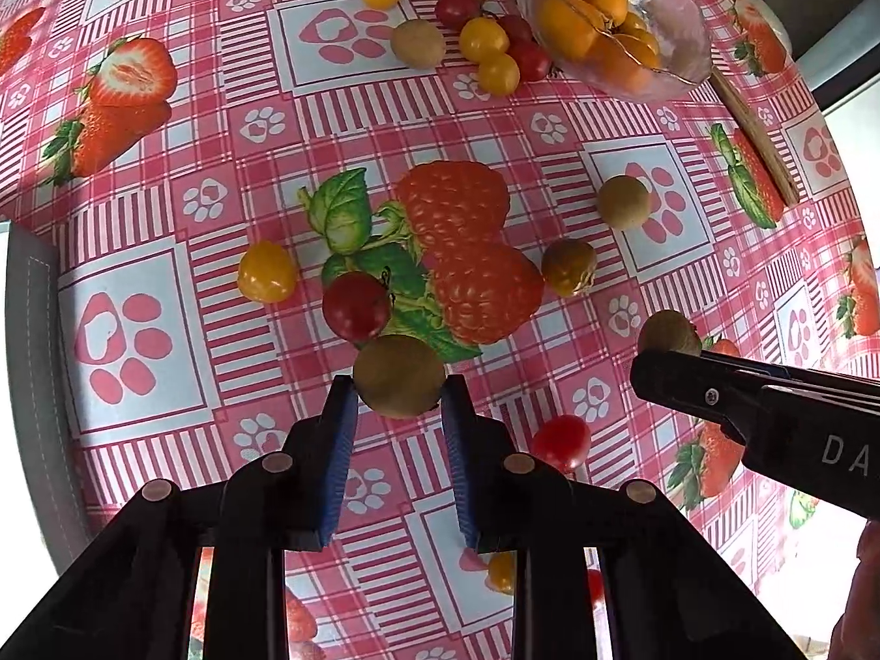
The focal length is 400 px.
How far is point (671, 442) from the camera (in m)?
0.150
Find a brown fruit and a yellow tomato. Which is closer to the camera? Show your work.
Brown fruit: pixel (622, 195), depth ≈ 14.9 cm
Yellow tomato: pixel (266, 277), depth ≈ 12.6 cm
Depths: 12.6 < 14.9
Closer to the camera: yellow tomato
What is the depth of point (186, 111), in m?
0.152
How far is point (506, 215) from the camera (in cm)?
16.1
